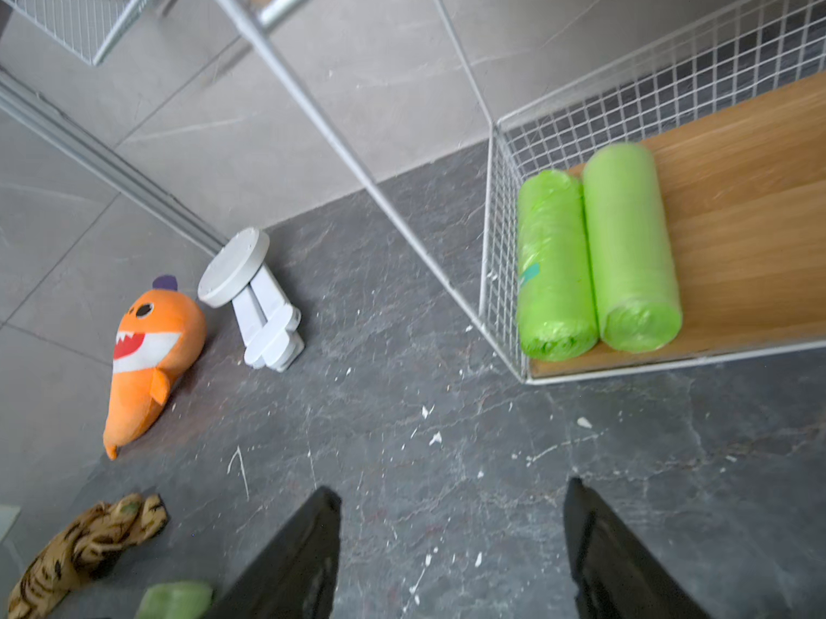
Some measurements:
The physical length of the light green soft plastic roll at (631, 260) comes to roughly 13.6 centimetres.
